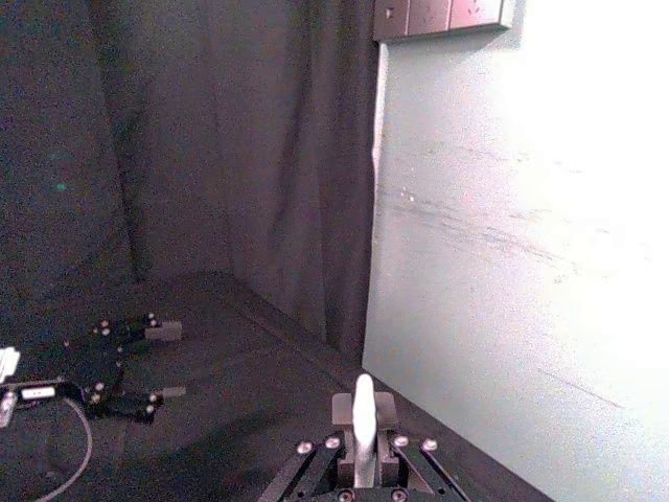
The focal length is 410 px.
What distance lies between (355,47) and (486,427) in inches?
29.66

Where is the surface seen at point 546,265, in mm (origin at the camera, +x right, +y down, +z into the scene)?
(333, 21, 643)

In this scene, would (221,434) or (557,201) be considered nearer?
(221,434)

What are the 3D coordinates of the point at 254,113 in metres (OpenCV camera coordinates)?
(-0.144, -0.251, 0.746)

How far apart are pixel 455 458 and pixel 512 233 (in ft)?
1.266

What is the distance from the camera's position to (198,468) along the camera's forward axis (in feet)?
1.305

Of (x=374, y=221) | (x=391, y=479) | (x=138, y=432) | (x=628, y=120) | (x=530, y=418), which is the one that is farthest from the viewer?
(x=374, y=221)

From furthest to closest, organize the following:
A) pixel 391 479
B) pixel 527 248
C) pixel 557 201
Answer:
pixel 527 248, pixel 557 201, pixel 391 479

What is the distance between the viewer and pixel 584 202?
584 millimetres

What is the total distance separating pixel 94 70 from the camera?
0.623 metres

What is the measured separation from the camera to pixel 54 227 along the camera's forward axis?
2.168ft

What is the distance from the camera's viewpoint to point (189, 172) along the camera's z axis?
737mm

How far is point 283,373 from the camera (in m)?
0.546

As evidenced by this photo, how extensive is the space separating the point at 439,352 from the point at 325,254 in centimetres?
31.4

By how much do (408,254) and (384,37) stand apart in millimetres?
411

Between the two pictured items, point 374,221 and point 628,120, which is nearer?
point 628,120

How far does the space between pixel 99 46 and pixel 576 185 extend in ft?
2.420

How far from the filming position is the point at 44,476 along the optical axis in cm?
37.0

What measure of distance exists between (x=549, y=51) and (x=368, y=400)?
2.038 feet

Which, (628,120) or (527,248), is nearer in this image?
(628,120)

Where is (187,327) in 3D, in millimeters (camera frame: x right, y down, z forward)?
(-227, 118, 638)

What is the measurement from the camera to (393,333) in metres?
0.918

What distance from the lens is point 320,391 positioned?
0.516m
